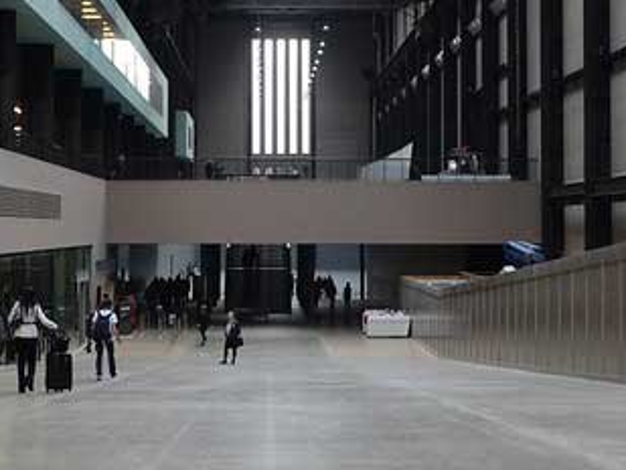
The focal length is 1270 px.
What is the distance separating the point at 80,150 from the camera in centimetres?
4437

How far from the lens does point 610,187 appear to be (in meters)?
36.9

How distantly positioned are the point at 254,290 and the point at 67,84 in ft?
72.1

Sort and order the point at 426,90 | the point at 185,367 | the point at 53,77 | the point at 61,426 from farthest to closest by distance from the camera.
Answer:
the point at 426,90, the point at 53,77, the point at 185,367, the point at 61,426

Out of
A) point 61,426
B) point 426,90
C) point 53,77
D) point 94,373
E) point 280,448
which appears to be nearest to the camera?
point 280,448

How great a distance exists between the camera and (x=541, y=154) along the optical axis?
4479 cm

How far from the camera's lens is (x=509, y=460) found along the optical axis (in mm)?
9157

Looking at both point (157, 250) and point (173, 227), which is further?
point (157, 250)

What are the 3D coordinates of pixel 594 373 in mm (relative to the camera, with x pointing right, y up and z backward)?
(5057, -2478, -23223)

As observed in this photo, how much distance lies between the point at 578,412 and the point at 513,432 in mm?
2415

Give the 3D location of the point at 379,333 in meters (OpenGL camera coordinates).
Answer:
(2.39, -3.51, -46.09)

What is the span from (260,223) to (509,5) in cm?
1267

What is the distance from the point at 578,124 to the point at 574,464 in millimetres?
33783

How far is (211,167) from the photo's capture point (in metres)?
51.7

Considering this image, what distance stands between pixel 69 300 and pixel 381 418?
96.8 feet

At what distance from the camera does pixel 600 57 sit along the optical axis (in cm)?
3769

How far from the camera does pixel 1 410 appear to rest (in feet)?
46.1

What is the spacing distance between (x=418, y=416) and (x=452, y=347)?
24377 mm

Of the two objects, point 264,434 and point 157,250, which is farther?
point 157,250

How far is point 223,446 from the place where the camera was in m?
10.2

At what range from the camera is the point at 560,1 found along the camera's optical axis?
42.5 metres

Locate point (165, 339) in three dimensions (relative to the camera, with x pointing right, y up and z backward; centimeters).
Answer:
(-528, -370, -4550)

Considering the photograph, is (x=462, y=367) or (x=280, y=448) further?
(x=462, y=367)
